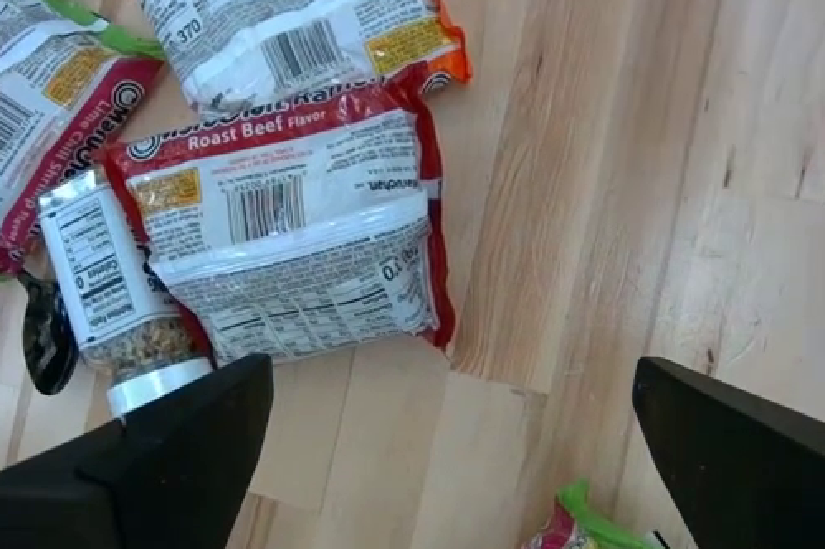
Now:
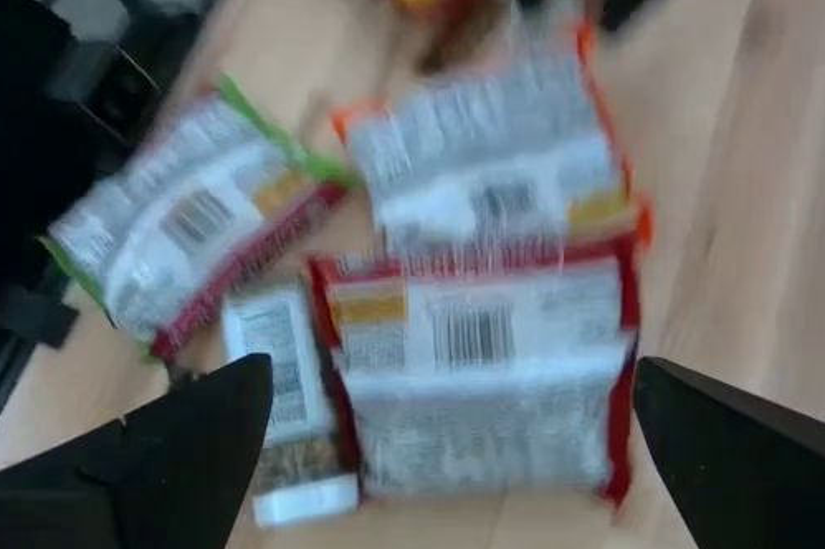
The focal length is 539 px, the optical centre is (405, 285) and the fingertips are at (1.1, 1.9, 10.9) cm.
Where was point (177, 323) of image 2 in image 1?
[5, 236]
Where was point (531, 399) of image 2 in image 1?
[330, 262]
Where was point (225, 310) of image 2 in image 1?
[43, 218]
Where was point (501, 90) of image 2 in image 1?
out of view
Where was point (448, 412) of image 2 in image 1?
[255, 286]
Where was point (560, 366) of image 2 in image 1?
[354, 226]
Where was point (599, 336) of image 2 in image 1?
[392, 189]
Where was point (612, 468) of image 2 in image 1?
[438, 317]
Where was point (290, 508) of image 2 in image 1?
[141, 396]
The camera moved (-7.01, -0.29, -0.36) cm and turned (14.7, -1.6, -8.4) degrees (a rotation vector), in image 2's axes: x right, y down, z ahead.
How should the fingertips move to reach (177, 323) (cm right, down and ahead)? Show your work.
In image 1: (5, 236)
Lens distortion: small
Corrected for the turn = (5, 236) rotated by (-14.7, 1.6, 8.4) degrees = (30, 318)
Shift in x = 30 - 177 = -147 px
Pixels from centre = 30 - 405 = -375 px
Depth = (focal length * move right - pixels from centre * move ahead) / shift = (539 * (-7.01) - (-375) * (-0.36)) / (-147) = (-3778.39 - 135) / (-147) = -3913.39 / (-147) = 26.6 cm
Right of the camera = (x - centre x) * depth / focal length = (177 - 405) * 26.6 / 539 = -11.3 cm
Down from the camera = (y - centre y) * depth / focal length = (323 - 285) * 26.6 / 539 = 1.9 cm
From the fingertips = (right, down, depth) - fingertips = (-11.3, 1.9, 26.6) - (1.1, 1.9, 10.9) = (-12.4, 0.0, 15.7) cm
If I closed now, would that point be between the fingertips? no
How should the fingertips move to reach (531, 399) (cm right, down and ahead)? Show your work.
In image 1: (330, 262)
Lens distortion: small
Corrected for the turn = (330, 262) rotated by (-14.7, 1.6, 8.4) degrees = (338, 391)
Shift in x = 338 - 531 = -193 px
Pixels from centre = 338 - 405 = -67 px
Depth = (focal length * move right - pixels from centre * move ahead) / shift = (539 * (-7.01) - (-67) * (-0.36)) / (-193) = (-3778.39 - 24.12) / (-193) = -3802.51 / (-193) = 19.7 cm
Right of the camera = (x - centre x) * depth / focal length = (531 - 405) * 19.7 / 539 = 4.6 cm
Down from the camera = (y - centre y) * depth / focal length = (399 - 285) * 19.7 / 539 = 4.2 cm
From the fingertips = (right, down, depth) - fingertips = (4.6, 4.2, 19.7) - (1.1, 1.9, 10.9) = (3.5, 2.3, 8.8) cm
If I closed now, would that point be between the fingertips? no
